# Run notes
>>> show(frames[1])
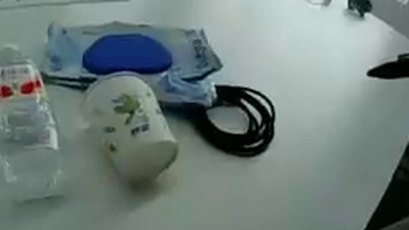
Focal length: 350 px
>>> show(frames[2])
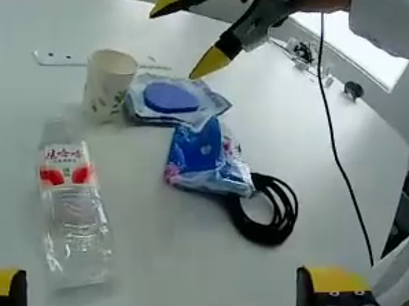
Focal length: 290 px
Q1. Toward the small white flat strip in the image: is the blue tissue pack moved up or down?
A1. up

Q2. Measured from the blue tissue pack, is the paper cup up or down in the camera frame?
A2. up

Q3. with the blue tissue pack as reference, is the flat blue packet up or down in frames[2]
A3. up

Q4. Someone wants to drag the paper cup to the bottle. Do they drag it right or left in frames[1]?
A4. left

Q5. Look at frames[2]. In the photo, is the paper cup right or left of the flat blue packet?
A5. left

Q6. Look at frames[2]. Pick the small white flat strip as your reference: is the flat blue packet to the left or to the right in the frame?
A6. right

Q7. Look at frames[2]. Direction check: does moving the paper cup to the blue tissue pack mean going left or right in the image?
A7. right

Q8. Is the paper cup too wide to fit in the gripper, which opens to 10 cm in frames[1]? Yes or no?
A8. no

